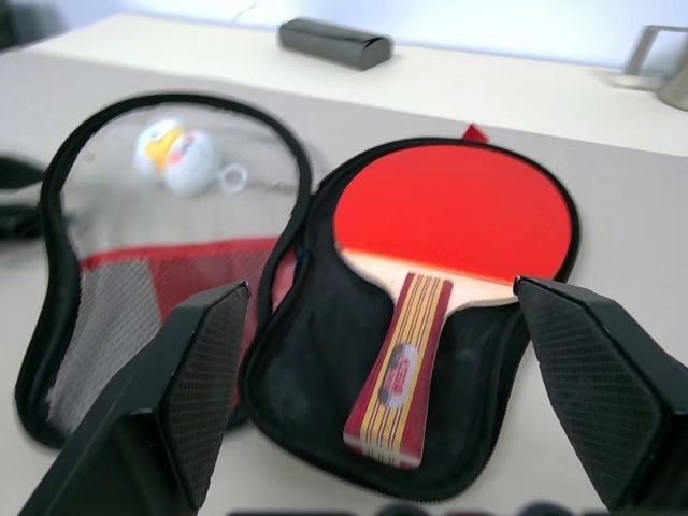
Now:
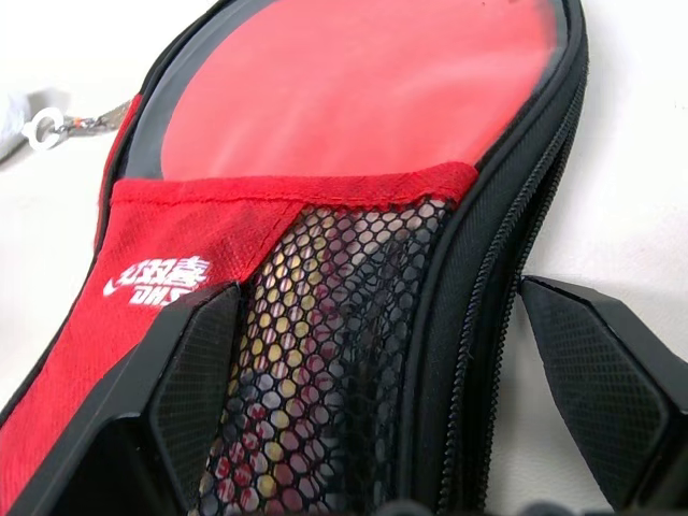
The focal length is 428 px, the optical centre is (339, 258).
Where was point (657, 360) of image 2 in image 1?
on the gripper
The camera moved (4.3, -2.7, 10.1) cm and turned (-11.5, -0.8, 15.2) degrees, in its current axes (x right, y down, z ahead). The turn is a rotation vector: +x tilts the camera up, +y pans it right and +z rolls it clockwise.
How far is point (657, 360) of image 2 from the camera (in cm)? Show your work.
Match in image 1: it moves with the camera, so can't triangulate
Estimated depth ≈ 6.4 cm
